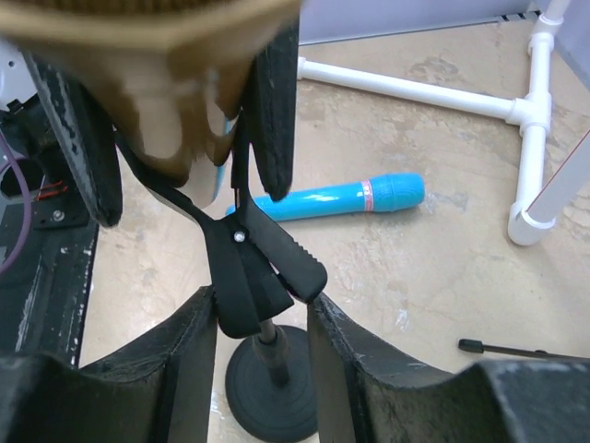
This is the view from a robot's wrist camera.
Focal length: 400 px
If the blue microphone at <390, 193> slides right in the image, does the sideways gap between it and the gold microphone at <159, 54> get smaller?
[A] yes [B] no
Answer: B
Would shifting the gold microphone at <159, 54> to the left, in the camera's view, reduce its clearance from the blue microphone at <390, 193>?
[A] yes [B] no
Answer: B
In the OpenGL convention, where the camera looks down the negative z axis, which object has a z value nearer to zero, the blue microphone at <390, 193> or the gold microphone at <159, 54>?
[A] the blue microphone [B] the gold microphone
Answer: B
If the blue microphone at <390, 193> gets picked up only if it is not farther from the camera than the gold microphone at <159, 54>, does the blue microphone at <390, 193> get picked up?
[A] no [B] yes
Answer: A
